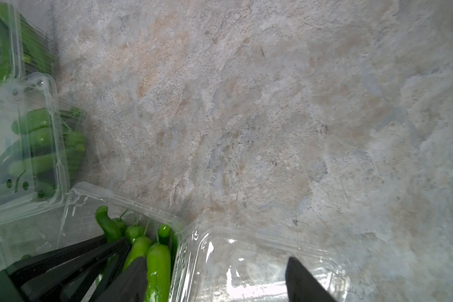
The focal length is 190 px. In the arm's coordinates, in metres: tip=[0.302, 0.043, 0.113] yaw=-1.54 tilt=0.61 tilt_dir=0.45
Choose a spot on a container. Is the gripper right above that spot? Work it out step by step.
Container: pixel (10, 155)
Going straight down, the gripper lands at: (248, 221)
Error right in the picture ≈ -0.216 m
Error up in the picture ≈ 0.058 m
Picture right, in the arm's axes = (cos(yaw), sin(yaw)) = (cos(-1.54), sin(-1.54)) = (0.031, -1.000)
Picture up, in the arm's axes = (-sin(yaw), cos(yaw)) = (1.000, 0.031)
Move = error right * picture right + error up * picture up = -0.216 * (0.031, -1.000) + 0.058 * (1.000, 0.031) = (0.051, 0.218) m
Goal = tip + move = (0.302, 0.043) + (0.051, 0.218) = (0.353, 0.261) m
Length of the move = sqrt(0.051^2 + 0.218^2) = 0.224 m
Lined up (within 0.02 m)? 0.224 >= 0.02, so no
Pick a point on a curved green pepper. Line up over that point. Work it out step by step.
Curved green pepper: pixel (109, 227)
Going straight down, the gripper lands at: (248, 221)
Error right in the picture ≈ -0.141 m
Error up in the picture ≈ -0.010 m
Picture right, in the arm's axes = (cos(yaw), sin(yaw)) = (cos(-1.54), sin(-1.54)) = (0.031, -1.000)
Picture up, in the arm's axes = (-sin(yaw), cos(yaw)) = (1.000, 0.031)
Move = error right * picture right + error up * picture up = -0.141 * (0.031, -1.000) + (-0.010) * (1.000, 0.031) = (-0.014, 0.141) m
Goal = tip + move = (0.302, 0.043) + (-0.014, 0.141) = (0.288, 0.184) m
Length of the move = sqrt((-0.014)^2 + 0.141^2) = 0.142 m
Lined up before moving (within 0.02 m)? 0.142 >= 0.02, so no
